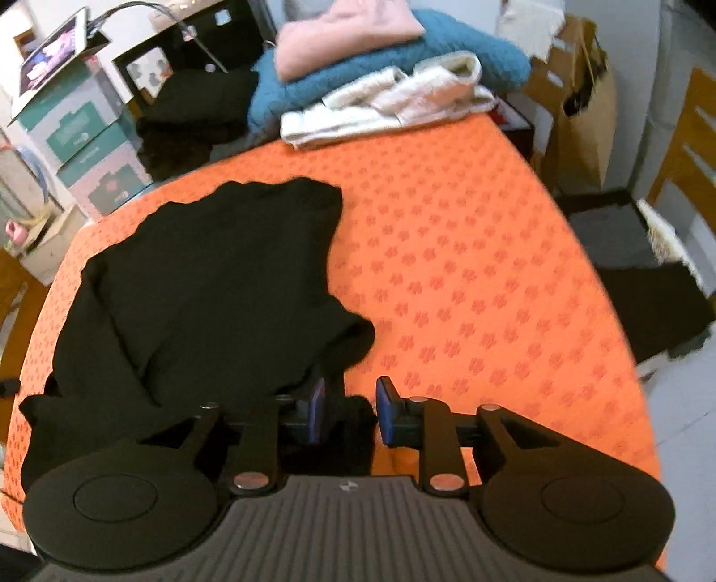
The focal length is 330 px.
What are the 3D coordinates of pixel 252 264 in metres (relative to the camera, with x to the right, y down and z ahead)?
(-0.088, -0.039, 0.301)

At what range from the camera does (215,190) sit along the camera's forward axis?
0.41 m

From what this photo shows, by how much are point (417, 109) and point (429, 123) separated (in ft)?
0.09

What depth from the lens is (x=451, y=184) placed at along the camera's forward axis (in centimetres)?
31.9

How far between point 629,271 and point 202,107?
77.9 centimetres

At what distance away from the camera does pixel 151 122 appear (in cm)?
37.4

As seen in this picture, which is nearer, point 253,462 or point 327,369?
point 253,462

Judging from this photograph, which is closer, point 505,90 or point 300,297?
point 300,297

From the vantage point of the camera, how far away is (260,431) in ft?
0.25

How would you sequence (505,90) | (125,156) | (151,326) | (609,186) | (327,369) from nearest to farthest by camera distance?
(327,369)
(151,326)
(505,90)
(125,156)
(609,186)

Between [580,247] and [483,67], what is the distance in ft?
0.90

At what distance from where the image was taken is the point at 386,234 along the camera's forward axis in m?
0.30

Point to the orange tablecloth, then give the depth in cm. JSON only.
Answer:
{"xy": [470, 269], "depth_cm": 26.0}

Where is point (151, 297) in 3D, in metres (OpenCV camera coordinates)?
(-0.213, -0.009, 0.321)

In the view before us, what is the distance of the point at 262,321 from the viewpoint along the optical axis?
0.26m

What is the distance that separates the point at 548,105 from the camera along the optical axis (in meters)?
0.70

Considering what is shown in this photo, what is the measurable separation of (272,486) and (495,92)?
518mm

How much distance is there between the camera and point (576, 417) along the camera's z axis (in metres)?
0.18
